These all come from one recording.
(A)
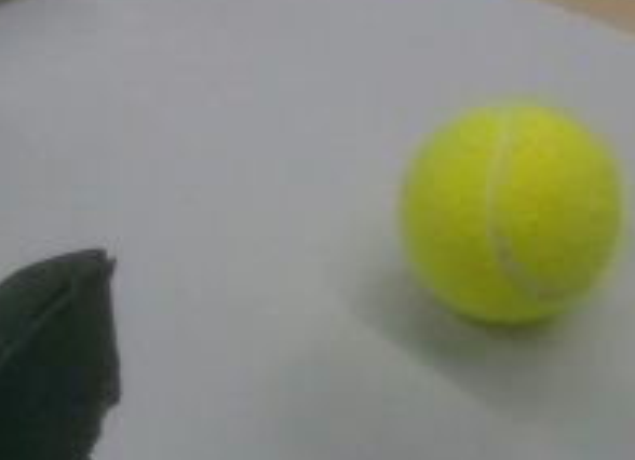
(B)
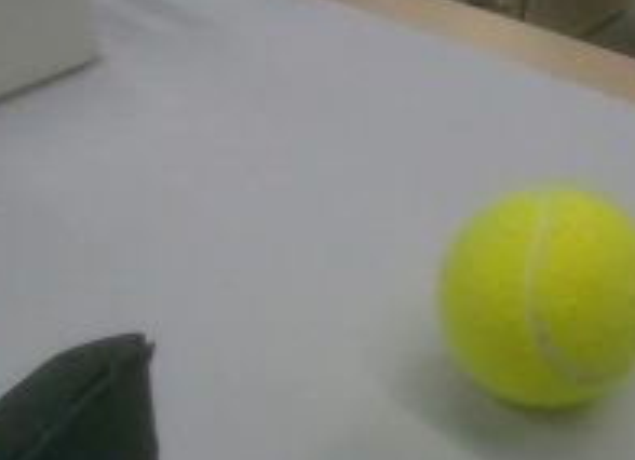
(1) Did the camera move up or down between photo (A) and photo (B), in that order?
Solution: Up.
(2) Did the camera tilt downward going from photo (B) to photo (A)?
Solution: Yes.
